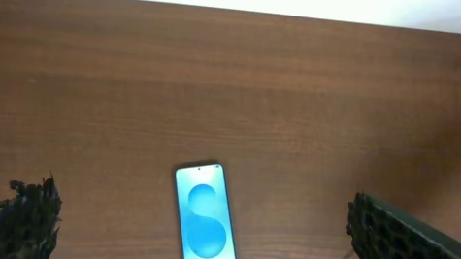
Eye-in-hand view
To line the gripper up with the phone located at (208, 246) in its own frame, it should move 0.3 cm to the left and 31.7 cm down.
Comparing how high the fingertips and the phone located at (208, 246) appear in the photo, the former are higher.
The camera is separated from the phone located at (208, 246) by 44.8 cm.
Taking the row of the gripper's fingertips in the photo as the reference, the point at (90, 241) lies below it.
